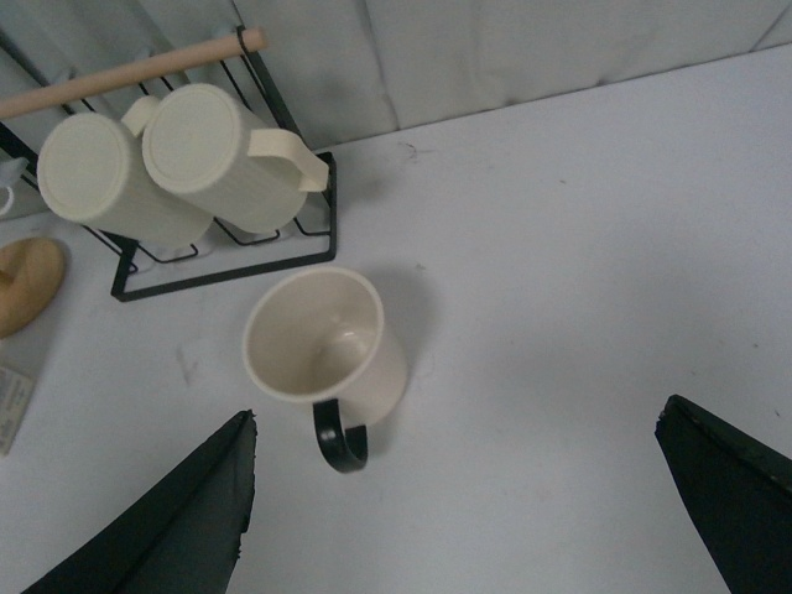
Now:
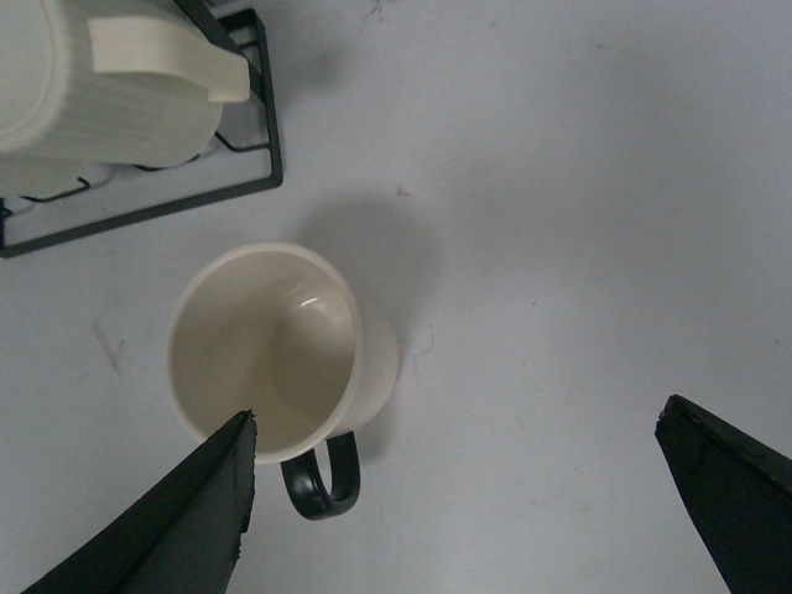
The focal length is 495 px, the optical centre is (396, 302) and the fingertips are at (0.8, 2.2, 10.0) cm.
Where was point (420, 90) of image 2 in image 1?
[438, 205]
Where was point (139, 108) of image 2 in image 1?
[261, 182]
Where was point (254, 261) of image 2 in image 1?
[316, 281]
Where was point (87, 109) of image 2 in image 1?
[237, 175]
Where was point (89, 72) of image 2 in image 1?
[244, 155]
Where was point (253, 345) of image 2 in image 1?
[300, 359]
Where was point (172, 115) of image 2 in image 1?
[277, 192]
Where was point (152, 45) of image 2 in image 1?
[282, 142]
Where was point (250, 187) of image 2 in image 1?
[311, 259]
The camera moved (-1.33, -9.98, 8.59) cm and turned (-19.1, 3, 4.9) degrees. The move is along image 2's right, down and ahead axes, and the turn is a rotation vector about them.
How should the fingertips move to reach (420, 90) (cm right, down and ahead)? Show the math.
In image 1: (438, 205)
Lens distortion: small
With the camera's turn undone = (438, 205) rotated by (19.1, -3, -4.9) degrees = (398, 12)
Shift in y = 12 - 90 = -78 px
Pixels from centre = 12 - 302 = -290 px
Depth = (focal length * move down - pixels from centre * move ahead) / shift = (495 * (-9.98) - (-290) * 8.59) / (-78) = (-4940.1 - (-2491.1)) / (-78) = -2449 / (-78) = 31.4 cm
Right of the camera ~ 1.5 cm
Down from the camera ~ -13.6 cm
From the fingertips = (right, down, depth) - fingertips = (1.5, -13.6, 31.4) - (0.8, 2.2, 10.0) = (0.7, -15.8, 21.4) cm
Between the fingers? no
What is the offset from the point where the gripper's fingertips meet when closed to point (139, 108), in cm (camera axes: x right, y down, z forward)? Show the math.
In image 1: (261, 182)
Lens distortion: small
With the camera's turn undone = (261, 182) rotated by (19.1, -3, -4.9) degrees = (190, -4)
Shift in y = -4 - 108 = -112 px
Pixels from centre = -4 - 302 = -306 px
Depth = (focal length * move down - pixels from centre * move ahead) / shift = (495 * (-9.98) - (-306) * 8.59) / (-112) = (-4940.1 - (-2628.54)) / (-112) = -2311.56 / (-112) = 20.6 cm
Right of the camera ~ -10.9 cm
Down from the camera ~ -8.2 cm
From the fingertips = (right, down, depth) - fingertips = (-10.9, -8.2, 20.6) - (0.8, 2.2, 10.0) = (-11.7, -10.4, 10.6) cm
Between the fingers? no
